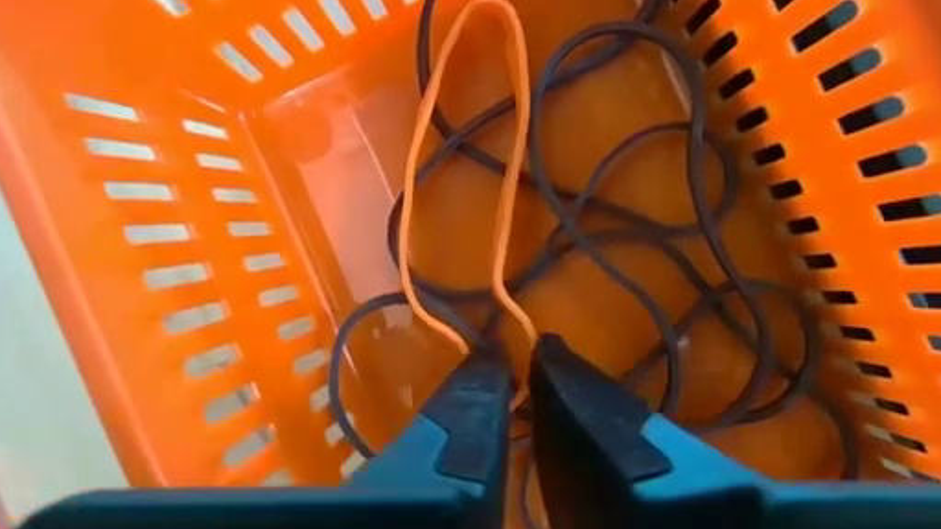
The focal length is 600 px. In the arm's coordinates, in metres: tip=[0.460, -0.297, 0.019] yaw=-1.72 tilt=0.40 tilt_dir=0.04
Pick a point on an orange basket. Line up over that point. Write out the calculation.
Orange basket: pixel (181, 63)
Spot straight below the gripper: (525, 349)
Error right in the picture: about -0.059 m
Error up in the picture: about 0.051 m
Picture right, in the arm's axes = (cos(yaw), sin(yaw)) = (cos(-1.72), sin(-1.72)) = (-0.149, -0.989)
Picture up, in the arm's axes = (-sin(yaw), cos(yaw)) = (0.989, -0.149)
Move = error right * picture right + error up * picture up = -0.059 * (-0.149, -0.989) + 0.051 * (0.989, -0.149) = (0.059, 0.051) m
New position = tip + move = (0.460, -0.297) + (0.059, 0.051) = (0.519, -0.246) m
Length of the move = sqrt(0.059^2 + 0.051^2) = 0.078 m
Lined up before moving (within 0.02 m)? 0.078 >= 0.02, so no
